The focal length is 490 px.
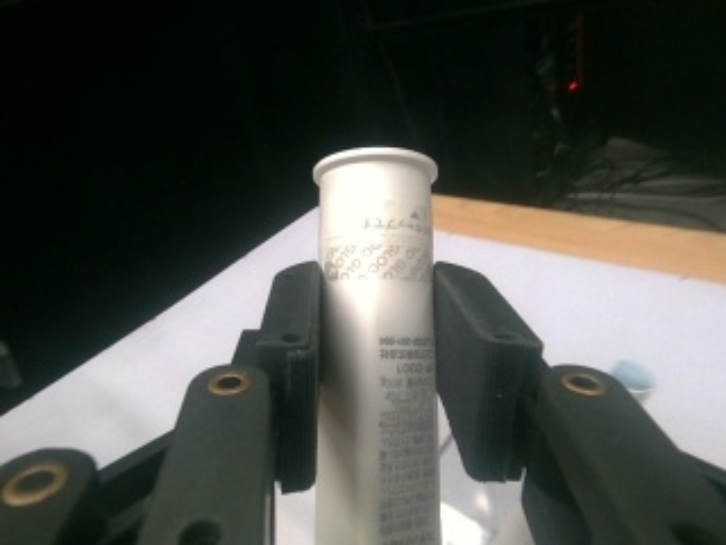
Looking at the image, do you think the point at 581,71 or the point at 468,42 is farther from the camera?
the point at 581,71

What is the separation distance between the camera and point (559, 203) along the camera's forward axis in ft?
5.829

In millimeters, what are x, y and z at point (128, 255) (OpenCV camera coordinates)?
(-494, -36, 996)

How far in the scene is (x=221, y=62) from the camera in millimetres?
1096

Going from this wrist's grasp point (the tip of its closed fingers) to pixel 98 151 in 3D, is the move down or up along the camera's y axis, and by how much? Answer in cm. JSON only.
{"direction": "up", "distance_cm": 24.4}

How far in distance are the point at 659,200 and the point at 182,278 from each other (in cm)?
152.3

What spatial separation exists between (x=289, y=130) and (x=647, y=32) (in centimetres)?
118.8

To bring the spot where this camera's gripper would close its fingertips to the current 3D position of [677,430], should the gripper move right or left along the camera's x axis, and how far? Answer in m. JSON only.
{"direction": "right", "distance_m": 0.170}

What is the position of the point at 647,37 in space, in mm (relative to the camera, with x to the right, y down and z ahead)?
(884, -734, 1609)

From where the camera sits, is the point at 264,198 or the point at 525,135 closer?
the point at 264,198

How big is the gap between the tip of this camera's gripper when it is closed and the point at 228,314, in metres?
0.378

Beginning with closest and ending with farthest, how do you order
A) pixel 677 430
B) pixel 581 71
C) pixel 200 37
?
1. pixel 677 430
2. pixel 200 37
3. pixel 581 71

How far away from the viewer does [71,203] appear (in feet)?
2.937

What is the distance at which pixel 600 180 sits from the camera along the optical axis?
1893mm

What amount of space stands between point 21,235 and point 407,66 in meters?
1.045

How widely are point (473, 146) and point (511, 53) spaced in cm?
26.9

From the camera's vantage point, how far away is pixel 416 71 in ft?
4.567

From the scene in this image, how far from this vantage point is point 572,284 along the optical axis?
0.399m

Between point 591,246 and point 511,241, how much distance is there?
0.069 metres

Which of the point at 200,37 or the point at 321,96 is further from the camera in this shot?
the point at 321,96

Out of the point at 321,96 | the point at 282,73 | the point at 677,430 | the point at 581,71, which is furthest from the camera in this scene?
the point at 581,71

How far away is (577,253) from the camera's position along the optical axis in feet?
1.495

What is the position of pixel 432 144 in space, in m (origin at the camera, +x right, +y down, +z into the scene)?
(0.203, -0.384, 1.501)

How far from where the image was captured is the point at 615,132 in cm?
186.8

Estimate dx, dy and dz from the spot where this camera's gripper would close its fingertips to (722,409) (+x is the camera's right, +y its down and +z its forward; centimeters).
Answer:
(19.6, 6.9, 17.3)

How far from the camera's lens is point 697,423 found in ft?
0.923

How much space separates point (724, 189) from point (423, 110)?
1026mm
